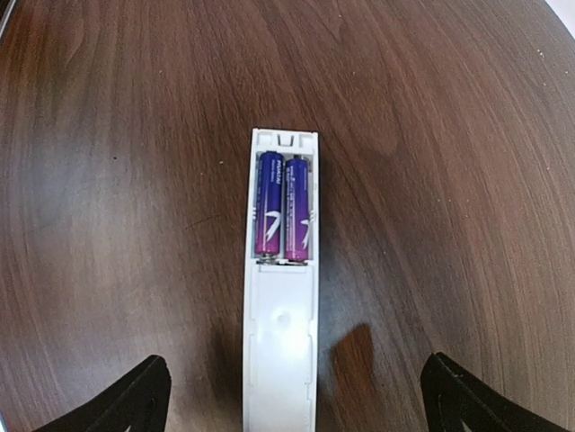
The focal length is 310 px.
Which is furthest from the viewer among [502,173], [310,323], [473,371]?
[502,173]

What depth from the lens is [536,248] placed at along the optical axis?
0.528ft

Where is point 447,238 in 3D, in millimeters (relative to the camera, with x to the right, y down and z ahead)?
(86, 14, 153)

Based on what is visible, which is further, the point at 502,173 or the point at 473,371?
the point at 502,173

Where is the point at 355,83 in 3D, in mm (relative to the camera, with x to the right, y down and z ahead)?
(38, -79, 170)

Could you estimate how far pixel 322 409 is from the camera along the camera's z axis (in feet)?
0.408

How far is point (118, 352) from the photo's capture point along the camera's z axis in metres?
0.119

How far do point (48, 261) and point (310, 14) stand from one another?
8.78 inches

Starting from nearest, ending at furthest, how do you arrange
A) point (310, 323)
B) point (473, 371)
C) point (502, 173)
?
point (310, 323), point (473, 371), point (502, 173)

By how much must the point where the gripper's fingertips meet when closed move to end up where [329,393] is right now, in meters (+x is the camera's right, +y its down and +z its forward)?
(0.016, 0.030, 0.035)

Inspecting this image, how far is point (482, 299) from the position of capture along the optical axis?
0.483 ft

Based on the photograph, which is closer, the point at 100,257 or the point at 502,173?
the point at 100,257

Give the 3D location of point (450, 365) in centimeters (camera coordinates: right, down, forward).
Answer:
(5.0, 4.7, 7.8)

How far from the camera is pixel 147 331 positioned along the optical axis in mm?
123

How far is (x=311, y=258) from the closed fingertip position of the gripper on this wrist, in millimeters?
47

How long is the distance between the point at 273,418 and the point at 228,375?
0.031 m

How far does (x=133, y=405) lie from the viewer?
67mm

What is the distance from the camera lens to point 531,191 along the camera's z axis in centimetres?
17.2

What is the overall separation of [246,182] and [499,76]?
0.735 ft

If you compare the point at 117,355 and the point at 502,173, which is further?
the point at 502,173

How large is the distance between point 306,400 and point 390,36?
0.743 feet

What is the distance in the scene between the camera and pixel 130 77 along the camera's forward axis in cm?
15.3

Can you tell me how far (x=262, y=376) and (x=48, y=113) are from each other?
19.1 cm

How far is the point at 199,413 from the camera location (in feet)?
0.383

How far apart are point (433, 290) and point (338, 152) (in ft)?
0.290

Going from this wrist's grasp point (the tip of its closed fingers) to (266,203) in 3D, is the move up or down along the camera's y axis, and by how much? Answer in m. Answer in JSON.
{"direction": "up", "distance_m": 0.059}

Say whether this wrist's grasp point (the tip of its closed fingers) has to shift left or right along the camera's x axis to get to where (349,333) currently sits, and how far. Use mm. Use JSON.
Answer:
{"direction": "right", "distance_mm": 26}
